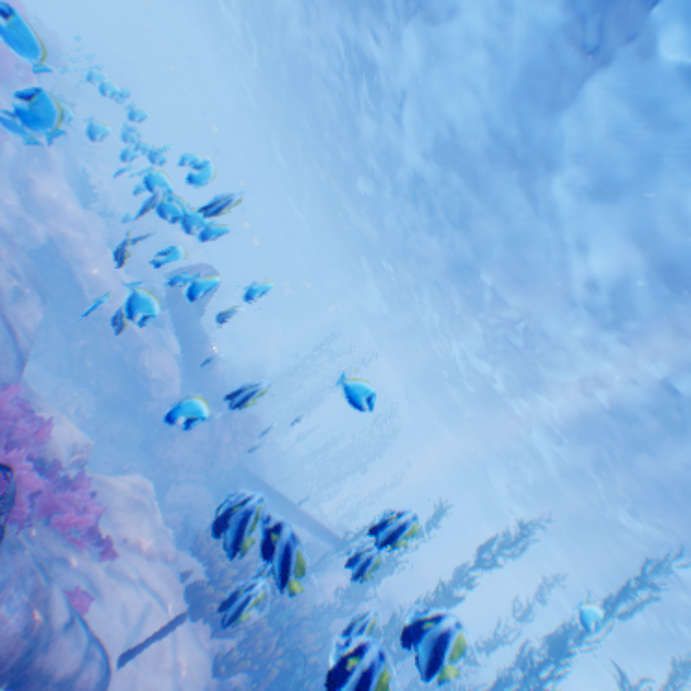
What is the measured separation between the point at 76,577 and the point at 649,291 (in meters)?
13.8

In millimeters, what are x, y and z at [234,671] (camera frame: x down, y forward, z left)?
(5344, 10612, 1793)

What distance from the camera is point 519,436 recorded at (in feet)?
106

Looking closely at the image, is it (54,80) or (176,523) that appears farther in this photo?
(54,80)

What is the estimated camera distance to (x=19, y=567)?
621cm

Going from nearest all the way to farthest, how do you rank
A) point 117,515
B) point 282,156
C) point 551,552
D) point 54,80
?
point 117,515 → point 54,80 → point 551,552 → point 282,156

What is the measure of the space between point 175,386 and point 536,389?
1534 centimetres

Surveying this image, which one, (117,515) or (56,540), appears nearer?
(56,540)

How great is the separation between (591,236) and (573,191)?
4.48ft

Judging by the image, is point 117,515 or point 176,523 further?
point 176,523

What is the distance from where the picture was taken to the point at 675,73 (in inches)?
404

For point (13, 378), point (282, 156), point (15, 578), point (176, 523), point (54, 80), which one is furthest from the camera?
point (282, 156)

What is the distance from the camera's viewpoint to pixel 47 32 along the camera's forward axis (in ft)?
77.6

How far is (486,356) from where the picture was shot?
98.0 feet

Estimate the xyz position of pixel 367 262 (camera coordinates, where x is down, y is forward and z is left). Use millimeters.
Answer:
(-6140, 41992, -1703)

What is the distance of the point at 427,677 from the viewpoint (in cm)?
461

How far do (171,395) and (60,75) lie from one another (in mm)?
19969

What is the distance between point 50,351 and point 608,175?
57.0ft

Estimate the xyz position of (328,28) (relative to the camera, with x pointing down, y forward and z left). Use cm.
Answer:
(-1354, 2410, 67)

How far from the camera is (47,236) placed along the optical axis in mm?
18264

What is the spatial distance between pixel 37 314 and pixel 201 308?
9.29 metres

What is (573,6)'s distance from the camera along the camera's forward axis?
11.5 metres

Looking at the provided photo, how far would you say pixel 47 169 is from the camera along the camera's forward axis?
20.2m
